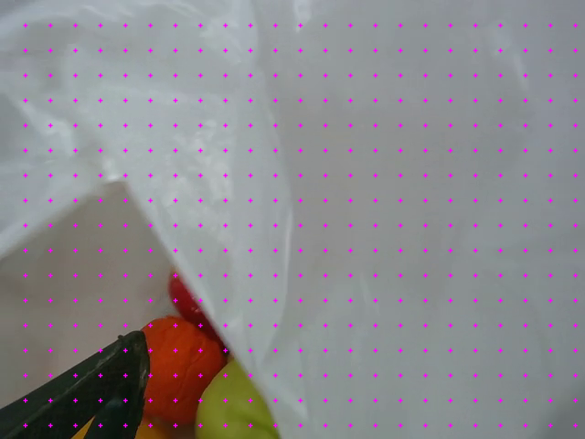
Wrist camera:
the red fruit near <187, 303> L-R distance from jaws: 75 millimetres left
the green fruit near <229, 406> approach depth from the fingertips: 37 millimetres
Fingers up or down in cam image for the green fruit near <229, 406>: down
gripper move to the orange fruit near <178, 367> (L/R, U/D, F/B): 68 millimetres left, 86 millimetres down, 70 millimetres forward
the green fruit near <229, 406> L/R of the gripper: left
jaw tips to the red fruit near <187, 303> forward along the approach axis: 117 millimetres
